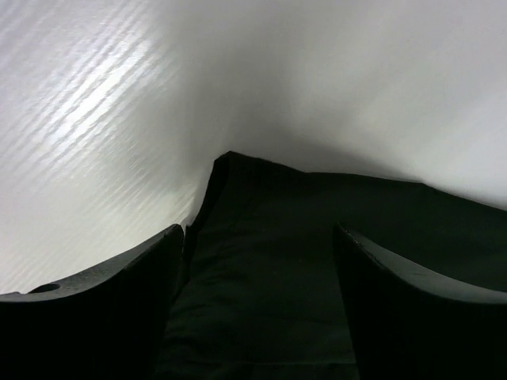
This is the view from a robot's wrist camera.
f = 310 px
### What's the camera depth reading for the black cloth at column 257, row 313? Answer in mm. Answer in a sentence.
The black cloth at column 257, row 313 sits about 212 mm away.

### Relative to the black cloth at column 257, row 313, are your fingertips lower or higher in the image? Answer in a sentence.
In the image, the fingertips appear higher than the black cloth at column 257, row 313.

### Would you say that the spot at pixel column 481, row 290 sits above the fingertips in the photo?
No.

